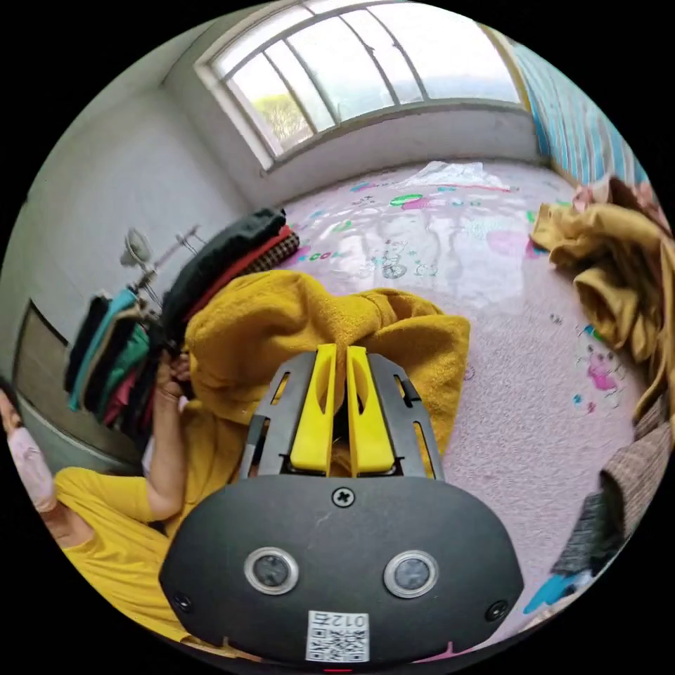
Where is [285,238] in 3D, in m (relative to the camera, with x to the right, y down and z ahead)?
(-0.190, -0.384, 0.648)

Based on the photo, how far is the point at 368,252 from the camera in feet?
1.592

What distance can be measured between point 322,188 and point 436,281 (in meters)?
1.811

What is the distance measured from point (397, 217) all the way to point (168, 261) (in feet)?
5.946

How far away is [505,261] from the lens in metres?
0.289

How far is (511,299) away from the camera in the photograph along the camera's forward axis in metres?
0.246

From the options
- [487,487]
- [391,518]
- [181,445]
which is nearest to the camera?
[391,518]

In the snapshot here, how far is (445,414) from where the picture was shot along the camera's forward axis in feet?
0.605

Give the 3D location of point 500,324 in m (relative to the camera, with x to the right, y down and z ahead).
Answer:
(0.246, -0.029, 0.237)

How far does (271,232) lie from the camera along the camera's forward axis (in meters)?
0.570

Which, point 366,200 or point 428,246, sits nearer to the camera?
point 428,246

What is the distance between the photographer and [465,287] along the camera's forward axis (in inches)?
11.78

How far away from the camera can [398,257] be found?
42.3 cm

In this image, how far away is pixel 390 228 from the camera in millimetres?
524

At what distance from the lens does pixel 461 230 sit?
0.392 metres

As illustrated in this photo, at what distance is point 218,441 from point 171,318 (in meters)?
0.472

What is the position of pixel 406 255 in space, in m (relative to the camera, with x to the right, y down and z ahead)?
(0.161, -0.205, 0.416)

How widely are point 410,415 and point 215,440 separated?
1.292 ft

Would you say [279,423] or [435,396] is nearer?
[279,423]

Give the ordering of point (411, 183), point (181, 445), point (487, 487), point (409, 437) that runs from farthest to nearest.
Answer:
point (411, 183)
point (181, 445)
point (487, 487)
point (409, 437)

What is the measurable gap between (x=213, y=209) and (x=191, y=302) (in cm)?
188.2

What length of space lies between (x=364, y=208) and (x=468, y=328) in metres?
0.742

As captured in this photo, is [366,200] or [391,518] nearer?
[391,518]
